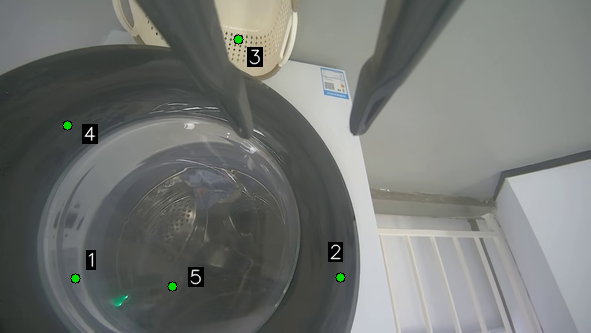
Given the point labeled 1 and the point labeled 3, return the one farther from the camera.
In this photo, of the point labeled 1 and the point labeled 3, the more distant one is the point labeled 3.

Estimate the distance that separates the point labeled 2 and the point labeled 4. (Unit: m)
The point labeled 4 lies at a distance from the point labeled 2 of about 0.447 m.

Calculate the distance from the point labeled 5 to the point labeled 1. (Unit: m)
As the crow flies, the point labeled 5 to the point labeled 1 is 0.125 m.

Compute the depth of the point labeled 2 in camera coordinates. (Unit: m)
The camera sees the point labeled 2 at a depth of 0.299 m.

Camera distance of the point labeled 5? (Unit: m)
Seen from the camera, the point labeled 5 lies at a depth of 0.334 m.

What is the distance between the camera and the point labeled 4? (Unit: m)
In this image, the depth of the point labeled 4 is roughly 0.317 m.

